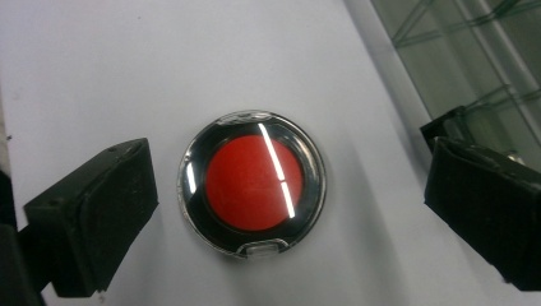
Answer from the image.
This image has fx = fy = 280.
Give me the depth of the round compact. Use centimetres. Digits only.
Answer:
11.6
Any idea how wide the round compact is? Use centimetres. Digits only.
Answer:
6.1
